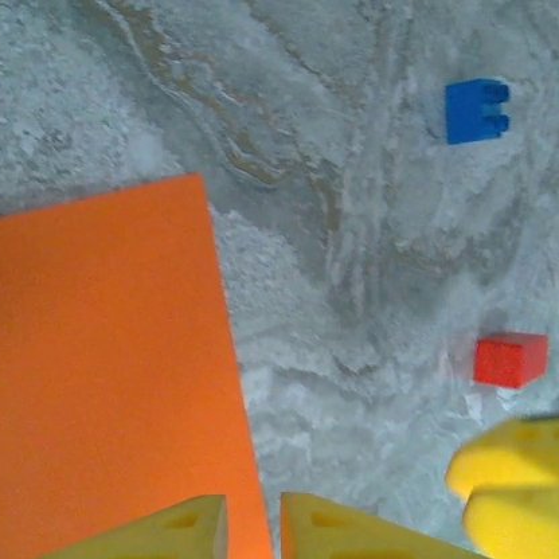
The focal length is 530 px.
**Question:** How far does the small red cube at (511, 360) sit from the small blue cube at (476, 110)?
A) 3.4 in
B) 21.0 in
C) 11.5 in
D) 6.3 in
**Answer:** D) 6.3 in

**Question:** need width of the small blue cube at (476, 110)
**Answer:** 1.3 in

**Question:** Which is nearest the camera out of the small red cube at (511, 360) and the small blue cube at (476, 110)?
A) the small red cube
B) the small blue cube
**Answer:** B) the small blue cube

